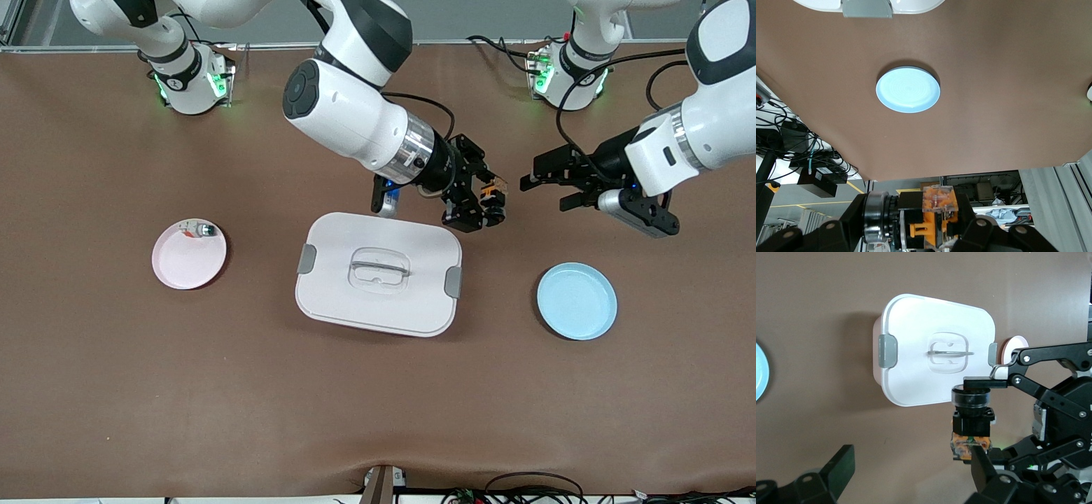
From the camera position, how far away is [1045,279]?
0.94 meters

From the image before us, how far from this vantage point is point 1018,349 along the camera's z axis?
14.7 cm

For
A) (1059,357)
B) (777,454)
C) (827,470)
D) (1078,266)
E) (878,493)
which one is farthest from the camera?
(1078,266)

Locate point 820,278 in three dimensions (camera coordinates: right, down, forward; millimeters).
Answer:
(-239, -229, 454)

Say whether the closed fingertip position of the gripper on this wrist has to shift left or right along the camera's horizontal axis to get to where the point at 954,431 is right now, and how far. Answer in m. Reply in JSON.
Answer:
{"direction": "right", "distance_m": 0.031}

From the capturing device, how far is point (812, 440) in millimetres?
489

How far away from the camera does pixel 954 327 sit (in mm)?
486

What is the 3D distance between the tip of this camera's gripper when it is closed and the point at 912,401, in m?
0.28

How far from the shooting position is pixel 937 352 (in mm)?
463

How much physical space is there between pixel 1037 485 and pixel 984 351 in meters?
0.48

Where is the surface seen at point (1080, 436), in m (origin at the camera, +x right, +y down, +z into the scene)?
(0.106, 0.038, 0.138)

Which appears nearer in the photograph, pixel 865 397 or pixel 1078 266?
pixel 865 397

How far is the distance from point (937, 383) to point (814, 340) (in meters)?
0.30

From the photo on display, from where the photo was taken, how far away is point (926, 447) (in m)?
0.68

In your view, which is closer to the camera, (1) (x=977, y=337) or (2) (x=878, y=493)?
(1) (x=977, y=337)

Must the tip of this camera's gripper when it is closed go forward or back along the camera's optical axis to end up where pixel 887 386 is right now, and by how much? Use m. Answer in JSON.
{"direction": "forward", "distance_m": 0.250}

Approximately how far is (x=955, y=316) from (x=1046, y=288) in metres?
0.74

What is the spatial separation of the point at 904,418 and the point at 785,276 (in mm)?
449

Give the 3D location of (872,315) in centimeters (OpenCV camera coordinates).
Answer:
(-13.9, -16.8, 52.9)

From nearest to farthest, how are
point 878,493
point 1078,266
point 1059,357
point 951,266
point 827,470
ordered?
1. point 827,470
2. point 1059,357
3. point 878,493
4. point 951,266
5. point 1078,266

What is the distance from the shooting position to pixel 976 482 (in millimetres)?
135

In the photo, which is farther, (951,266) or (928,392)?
(951,266)

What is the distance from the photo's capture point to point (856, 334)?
0.51m

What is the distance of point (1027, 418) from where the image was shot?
39.45 inches

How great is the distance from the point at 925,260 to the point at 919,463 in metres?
0.64

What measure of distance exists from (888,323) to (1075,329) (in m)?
1.23

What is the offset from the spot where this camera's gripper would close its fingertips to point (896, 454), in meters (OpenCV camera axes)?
(-0.079, 0.165, 0.457)
